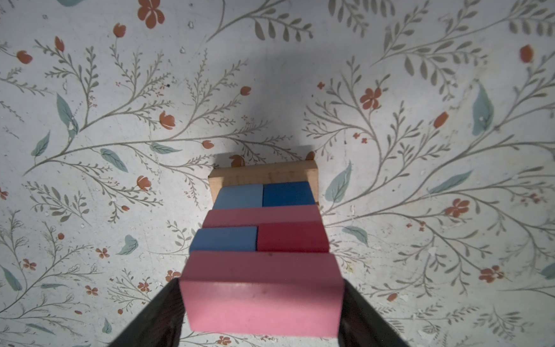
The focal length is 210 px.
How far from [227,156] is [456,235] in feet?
0.619

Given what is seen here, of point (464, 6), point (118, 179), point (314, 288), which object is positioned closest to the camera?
point (314, 288)

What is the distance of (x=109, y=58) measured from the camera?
126 mm

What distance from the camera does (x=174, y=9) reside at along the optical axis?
11.8 centimetres

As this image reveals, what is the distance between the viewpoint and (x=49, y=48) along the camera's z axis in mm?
123

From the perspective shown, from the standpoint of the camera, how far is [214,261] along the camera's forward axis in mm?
84

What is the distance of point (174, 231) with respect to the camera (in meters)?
0.178

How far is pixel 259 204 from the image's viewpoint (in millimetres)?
121

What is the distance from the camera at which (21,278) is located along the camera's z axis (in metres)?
0.199

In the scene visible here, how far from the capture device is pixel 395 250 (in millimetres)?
188

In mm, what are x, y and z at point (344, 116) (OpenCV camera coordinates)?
(43, -35, 145)

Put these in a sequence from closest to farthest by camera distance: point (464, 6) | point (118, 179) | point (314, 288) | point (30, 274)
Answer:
1. point (314, 288)
2. point (464, 6)
3. point (118, 179)
4. point (30, 274)

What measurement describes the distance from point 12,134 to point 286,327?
0.227 metres

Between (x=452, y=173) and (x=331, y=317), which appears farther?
(x=452, y=173)

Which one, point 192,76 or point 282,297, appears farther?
point 192,76

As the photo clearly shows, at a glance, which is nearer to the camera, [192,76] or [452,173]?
[192,76]

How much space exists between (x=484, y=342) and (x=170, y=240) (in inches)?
12.46

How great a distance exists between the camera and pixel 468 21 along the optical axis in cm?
12.6

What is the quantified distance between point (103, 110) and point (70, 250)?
0.139 metres

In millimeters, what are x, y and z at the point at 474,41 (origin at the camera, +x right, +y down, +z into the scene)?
(112, -71, 130)

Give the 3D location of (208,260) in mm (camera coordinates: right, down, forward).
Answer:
(-28, 33, 85)

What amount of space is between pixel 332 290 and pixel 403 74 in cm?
12.5

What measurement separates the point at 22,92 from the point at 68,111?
3.2 centimetres
